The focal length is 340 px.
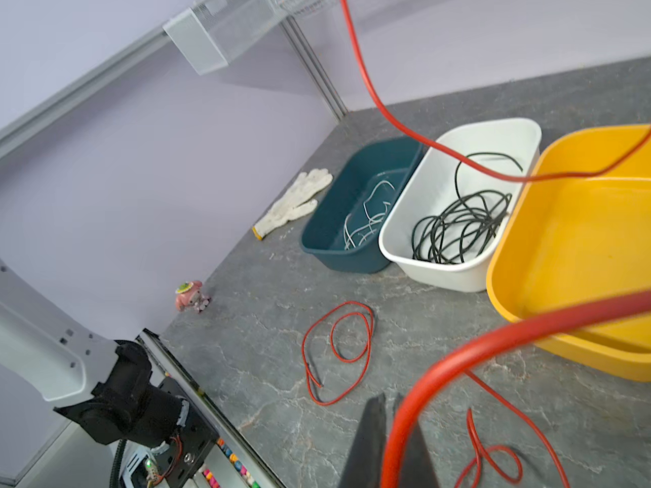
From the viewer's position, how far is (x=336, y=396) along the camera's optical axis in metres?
0.417

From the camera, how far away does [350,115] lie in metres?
0.964

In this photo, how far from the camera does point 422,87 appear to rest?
785 mm

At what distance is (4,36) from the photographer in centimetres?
63.8

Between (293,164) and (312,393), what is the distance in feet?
2.193

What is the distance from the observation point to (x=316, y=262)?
60.8cm

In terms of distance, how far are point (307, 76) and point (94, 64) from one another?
1.586 feet

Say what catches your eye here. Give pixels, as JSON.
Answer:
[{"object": "low red cable", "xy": [578, 314]}]

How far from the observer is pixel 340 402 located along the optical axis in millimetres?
408

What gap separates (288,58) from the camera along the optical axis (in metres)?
0.934

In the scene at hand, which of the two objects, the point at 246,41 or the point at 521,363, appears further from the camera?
the point at 246,41

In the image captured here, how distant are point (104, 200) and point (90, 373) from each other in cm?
41.7

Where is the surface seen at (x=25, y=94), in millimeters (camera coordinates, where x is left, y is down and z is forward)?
(495, -239, 662)

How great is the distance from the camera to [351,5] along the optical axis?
0.764 meters

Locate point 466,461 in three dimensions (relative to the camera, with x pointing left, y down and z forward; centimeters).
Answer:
(-12.4, 17.7, 29.0)

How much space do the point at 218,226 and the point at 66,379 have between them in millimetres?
489

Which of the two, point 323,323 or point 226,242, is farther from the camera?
point 226,242

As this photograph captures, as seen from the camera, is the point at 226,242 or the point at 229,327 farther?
the point at 226,242
